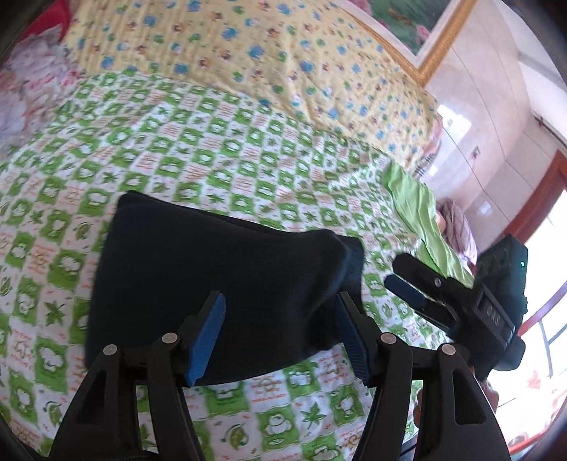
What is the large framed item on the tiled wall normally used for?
decorating a wall
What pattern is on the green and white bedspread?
green and white checks
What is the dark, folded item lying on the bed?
a pair of pants
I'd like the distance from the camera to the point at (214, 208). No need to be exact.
0.28 m
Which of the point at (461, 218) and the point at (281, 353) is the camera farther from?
the point at (461, 218)
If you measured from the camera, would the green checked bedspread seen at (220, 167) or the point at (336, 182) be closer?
the green checked bedspread seen at (220, 167)
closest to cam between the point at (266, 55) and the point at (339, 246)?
the point at (339, 246)
